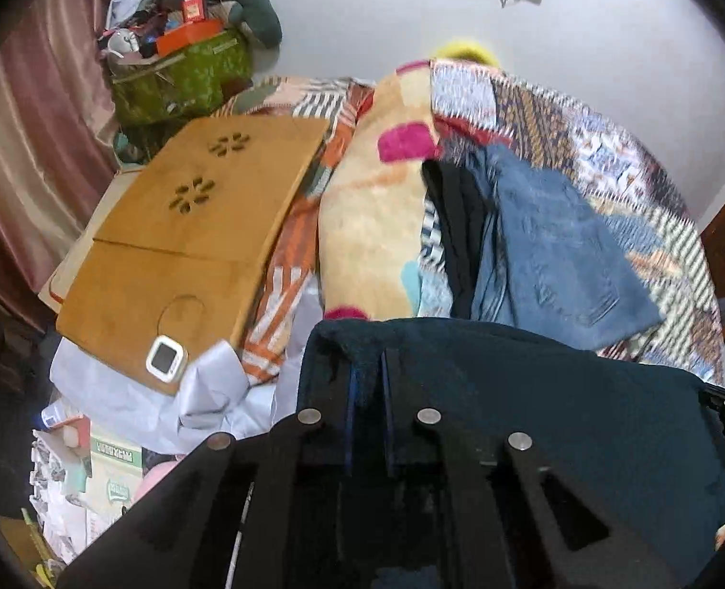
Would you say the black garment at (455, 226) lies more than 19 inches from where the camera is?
no
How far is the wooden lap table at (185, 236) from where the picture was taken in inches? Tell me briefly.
13.2 inches or so.
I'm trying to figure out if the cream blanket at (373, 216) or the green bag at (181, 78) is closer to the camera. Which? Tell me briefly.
the cream blanket
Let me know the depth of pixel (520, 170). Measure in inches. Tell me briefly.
Estimated at 13.3 inches.
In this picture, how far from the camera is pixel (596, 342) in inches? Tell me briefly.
Somewhere near 9.0 inches.
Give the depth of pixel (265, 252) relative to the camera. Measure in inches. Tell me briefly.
Depth: 13.2 inches.
